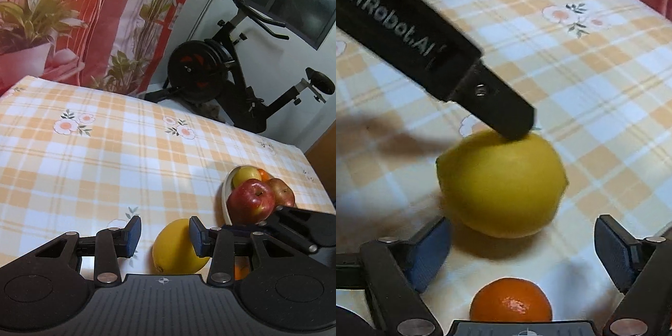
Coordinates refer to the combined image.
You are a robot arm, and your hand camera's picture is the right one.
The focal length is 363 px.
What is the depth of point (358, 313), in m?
0.138
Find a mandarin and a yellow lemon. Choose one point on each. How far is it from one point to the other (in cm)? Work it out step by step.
Mandarin: at (512, 301), depth ≈ 14.0 cm
Yellow lemon: at (502, 182), depth ≈ 14.2 cm
Gap across the image ≈ 5.0 cm
Depth gap = 14.2 - 14.0 = 0.2 cm
Straight-line distance = √(gap across the image² + depth gap²) = √(5.0² + 0.2²) = 5.0 cm
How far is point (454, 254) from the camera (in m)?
0.183
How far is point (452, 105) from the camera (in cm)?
25.6
